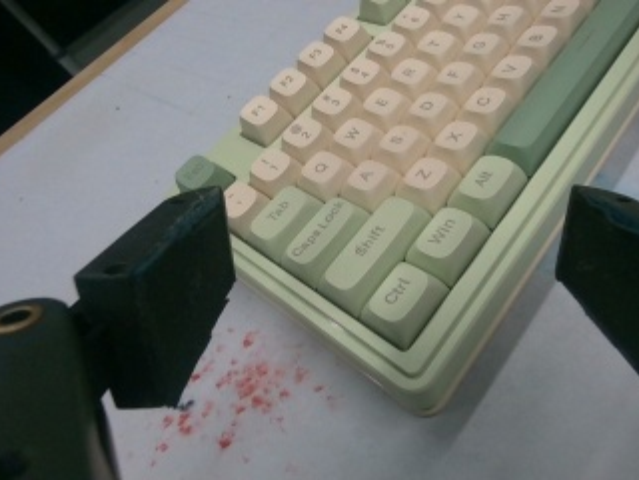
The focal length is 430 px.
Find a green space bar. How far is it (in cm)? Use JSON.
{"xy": [528, 135], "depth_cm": 14.4}
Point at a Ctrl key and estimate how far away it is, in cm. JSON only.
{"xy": [400, 307], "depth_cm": 12.3}
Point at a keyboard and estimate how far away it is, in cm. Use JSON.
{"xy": [406, 153], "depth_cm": 15.5}
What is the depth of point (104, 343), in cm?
7.0
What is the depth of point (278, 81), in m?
0.192
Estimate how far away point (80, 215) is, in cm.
25.5
